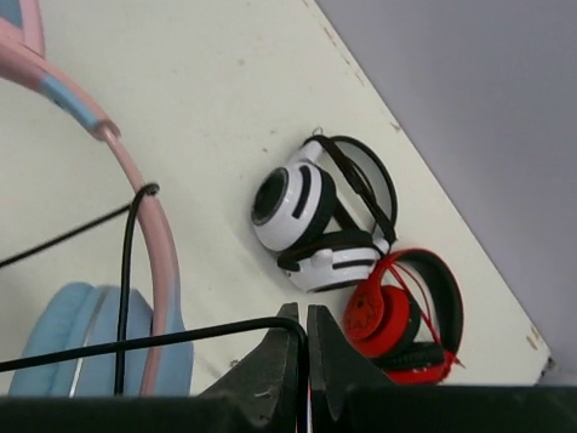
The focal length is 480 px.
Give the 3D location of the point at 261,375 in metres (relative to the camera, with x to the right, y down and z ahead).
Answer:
(-0.005, 0.030, 0.088)

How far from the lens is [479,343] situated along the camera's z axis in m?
0.67

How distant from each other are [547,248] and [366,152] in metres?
0.29

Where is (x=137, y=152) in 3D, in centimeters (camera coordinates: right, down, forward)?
(-15.2, -6.4, 48.9)

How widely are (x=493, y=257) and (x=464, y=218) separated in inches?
3.01

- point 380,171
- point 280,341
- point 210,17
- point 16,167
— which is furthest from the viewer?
point 380,171

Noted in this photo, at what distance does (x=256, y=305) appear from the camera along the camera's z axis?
0.52m

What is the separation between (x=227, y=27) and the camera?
57.1 cm

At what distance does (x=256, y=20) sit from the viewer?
59.4 cm

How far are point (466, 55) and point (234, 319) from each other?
40.2cm

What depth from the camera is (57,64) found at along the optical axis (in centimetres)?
46.9

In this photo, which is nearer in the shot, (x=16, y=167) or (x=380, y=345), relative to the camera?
(x=16, y=167)

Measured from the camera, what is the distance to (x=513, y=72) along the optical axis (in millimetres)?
531

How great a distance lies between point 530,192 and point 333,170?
0.853 ft

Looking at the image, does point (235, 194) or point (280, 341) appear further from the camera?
point (235, 194)

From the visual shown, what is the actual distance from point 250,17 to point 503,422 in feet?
2.03

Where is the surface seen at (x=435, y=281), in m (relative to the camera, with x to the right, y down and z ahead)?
(0.194, 0.086, 0.616)

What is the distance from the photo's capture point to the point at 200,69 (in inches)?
21.38

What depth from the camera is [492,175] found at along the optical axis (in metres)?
0.63

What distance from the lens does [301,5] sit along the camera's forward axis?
24.97 inches

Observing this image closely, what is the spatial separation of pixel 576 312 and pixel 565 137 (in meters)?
0.28

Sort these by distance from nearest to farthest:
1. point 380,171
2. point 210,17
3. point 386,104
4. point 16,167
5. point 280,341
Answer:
point 280,341 → point 16,167 → point 210,17 → point 380,171 → point 386,104

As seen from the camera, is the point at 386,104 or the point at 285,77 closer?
the point at 285,77
